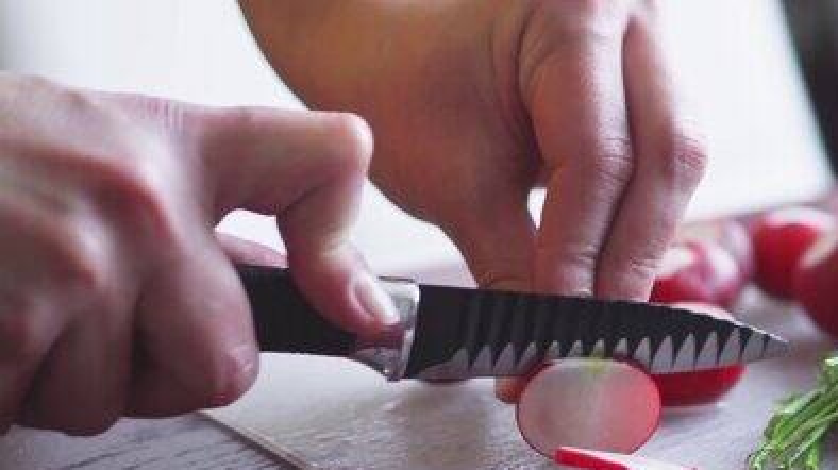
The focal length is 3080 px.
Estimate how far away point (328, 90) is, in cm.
86.6
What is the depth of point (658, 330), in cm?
77.0
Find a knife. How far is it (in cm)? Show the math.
Position in the image: (498, 330)
Opposite edges: (256, 317), (783, 343)
Span in pixels = √((783 - 256)² + (343 - 317)²) = 528 px
Real span ≈ 13.0 cm
Depth = focal length · real span / span in pixels = 3080 · 13.0 / 528 = 75.8 cm
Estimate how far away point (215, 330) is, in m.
0.695
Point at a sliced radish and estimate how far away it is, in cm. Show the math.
Position in the image: (588, 407)
Opposite edges: (515, 409), (660, 405)
Span in pixels = √((660 - 515)² + (409 - 405)²) = 145 px
Real span ≈ 3.6 cm
Depth = focal length · real span / span in pixels = 3080 · 3.6 / 145 = 76.5 cm
